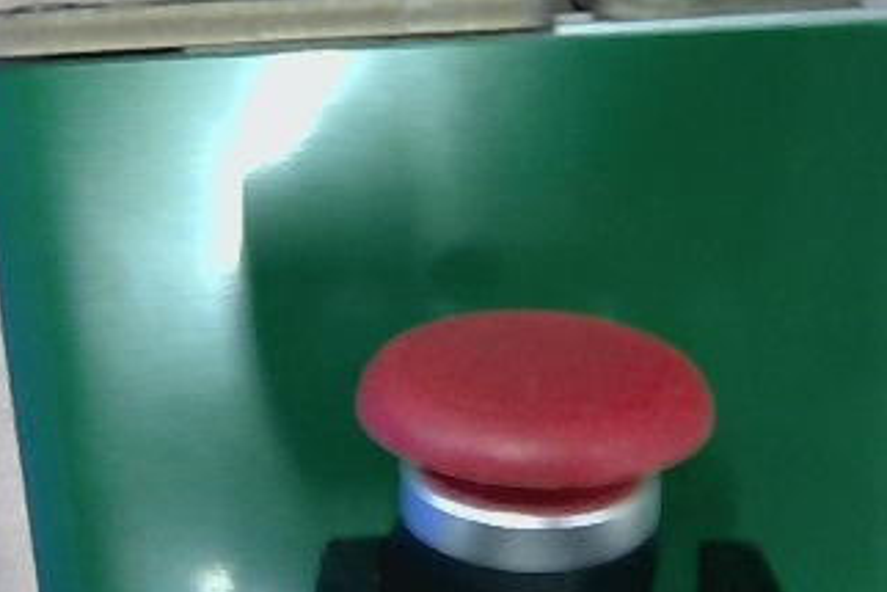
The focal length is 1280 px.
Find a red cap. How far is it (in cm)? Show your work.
Pixel: (538, 411)
Endpoints: (359, 410), (712, 410)
Apparent size = 712 - 359 = 353 px
True size ~ 3.9 cm
Distance = focal length * true size / apparent size = 1280 * 3.9 / 353 = 14.1 cm
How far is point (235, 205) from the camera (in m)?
0.168
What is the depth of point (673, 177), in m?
0.166
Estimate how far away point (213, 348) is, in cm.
17.3
